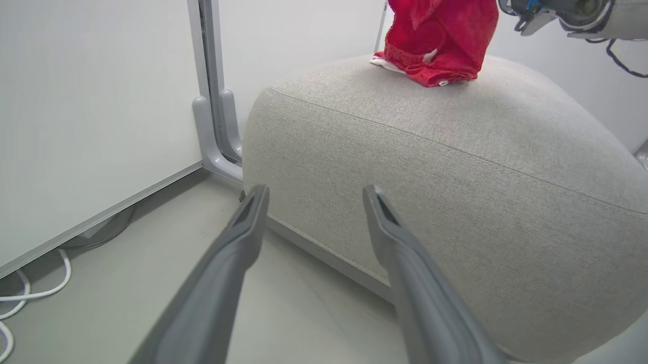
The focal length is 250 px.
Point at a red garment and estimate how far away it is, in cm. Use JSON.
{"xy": [446, 26], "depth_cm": 32.7}
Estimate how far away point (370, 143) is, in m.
0.301
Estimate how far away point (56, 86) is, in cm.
34.4
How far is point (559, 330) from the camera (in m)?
0.254
